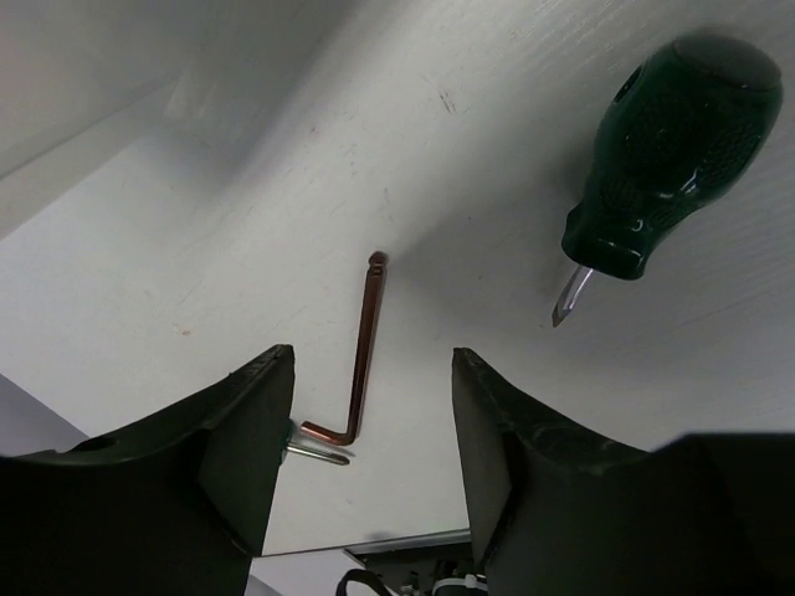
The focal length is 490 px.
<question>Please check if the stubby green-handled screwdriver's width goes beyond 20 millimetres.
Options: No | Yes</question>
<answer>Yes</answer>
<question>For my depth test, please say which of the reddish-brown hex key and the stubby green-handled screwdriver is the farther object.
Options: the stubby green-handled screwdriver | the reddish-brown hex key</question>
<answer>the reddish-brown hex key</answer>
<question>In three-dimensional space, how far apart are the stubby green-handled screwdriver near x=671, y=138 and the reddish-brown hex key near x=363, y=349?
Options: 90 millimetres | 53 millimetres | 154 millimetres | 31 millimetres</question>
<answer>154 millimetres</answer>
